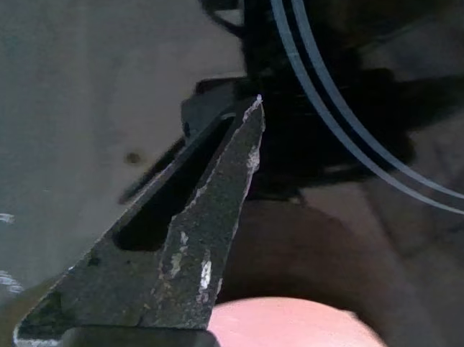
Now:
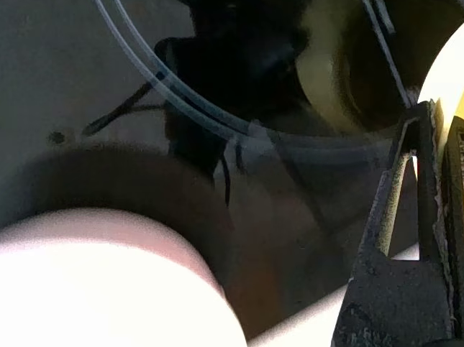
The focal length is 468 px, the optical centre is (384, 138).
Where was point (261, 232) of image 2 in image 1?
[448, 289]
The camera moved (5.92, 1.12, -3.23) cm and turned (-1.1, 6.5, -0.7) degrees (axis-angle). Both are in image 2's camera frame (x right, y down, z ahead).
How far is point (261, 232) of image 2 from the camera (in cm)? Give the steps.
In image 1: (448, 289)
Lens distortion: small
With the camera's turn undone = (448, 289) rotated by (1.1, -6.5, 0.7) degrees = (393, 278)
Parallax in x = 393 - 261 = 132 px
Pixels from centre = 393 - 384 = 9 px
Depth = (focal length * move right - pixels from centre * move ahead) / parallax = (468 * 5.92 - 9 * (-3.23)) / 132 = (2770.56 - (-29.07)) / 132 = 2799.63 / 132 = 21.2 cm
